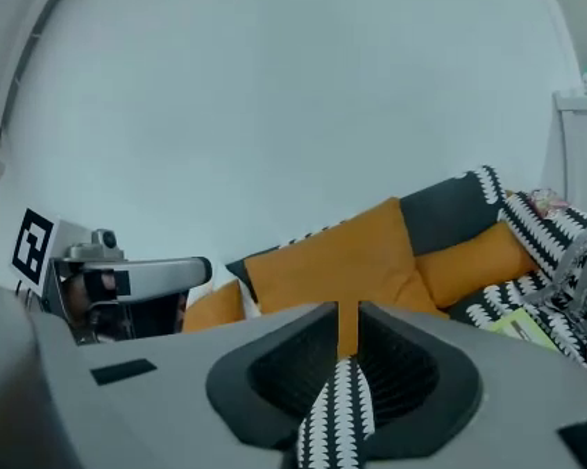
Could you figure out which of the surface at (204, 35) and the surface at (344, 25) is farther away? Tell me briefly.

The surface at (204, 35) is the farther one.

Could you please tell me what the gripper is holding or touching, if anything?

The gripper doesn't appear to be holding anything.

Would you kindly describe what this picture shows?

A dark gripper on a grey mount points towards orange and black-and-white patterned cushions against a pale wall, with a metallic device and a black-and-white square marker on the left.

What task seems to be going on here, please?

Possibly tidying or arranging cushions, though it's unclear.

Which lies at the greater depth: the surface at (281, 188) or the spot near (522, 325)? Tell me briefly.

The surface at (281, 188) lies farther out.

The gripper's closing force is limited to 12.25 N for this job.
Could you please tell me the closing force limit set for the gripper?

12.25 N

